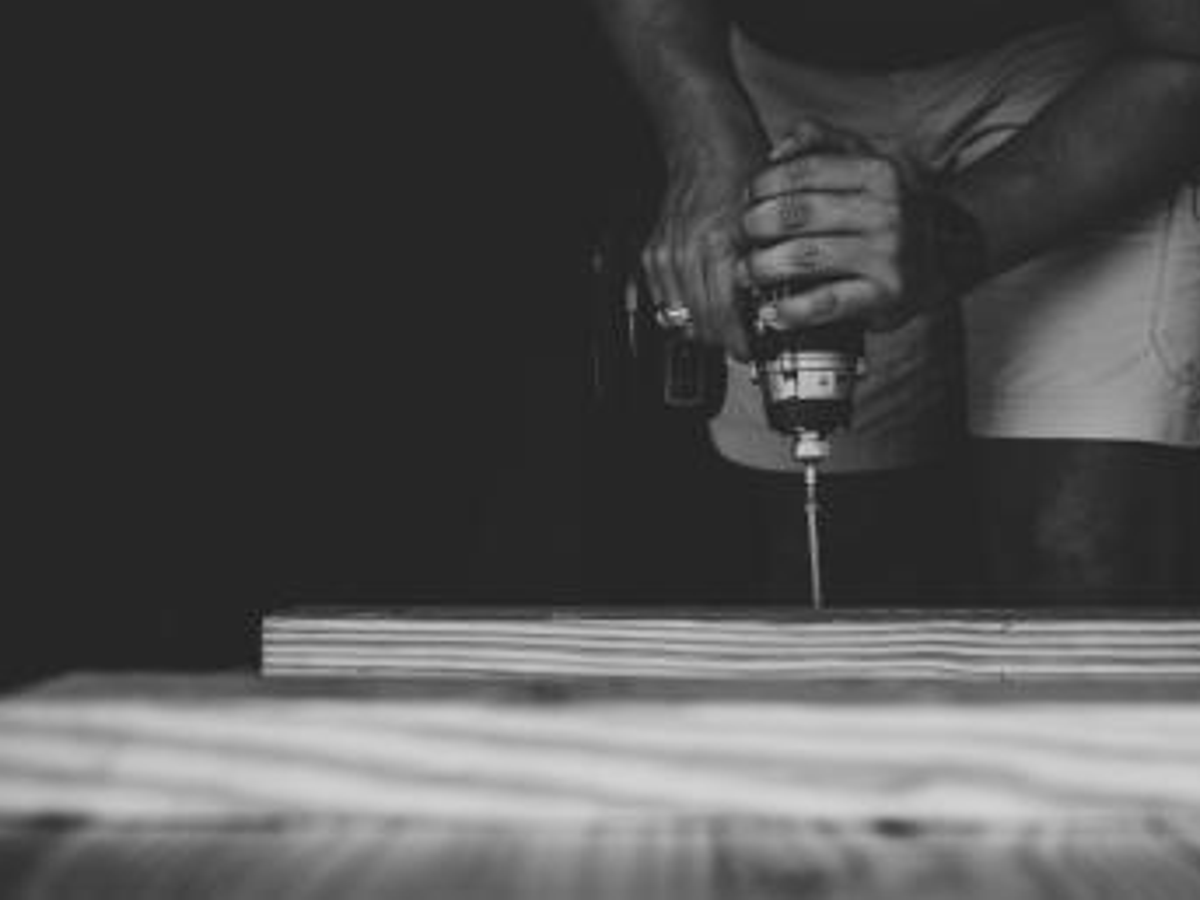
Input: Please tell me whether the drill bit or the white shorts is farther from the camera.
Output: The white shorts
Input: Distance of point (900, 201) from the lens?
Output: 1.46 m
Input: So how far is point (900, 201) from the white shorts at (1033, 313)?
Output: 0.24 m
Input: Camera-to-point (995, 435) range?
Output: 1.68 m
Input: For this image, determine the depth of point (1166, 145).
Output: 1.55 m
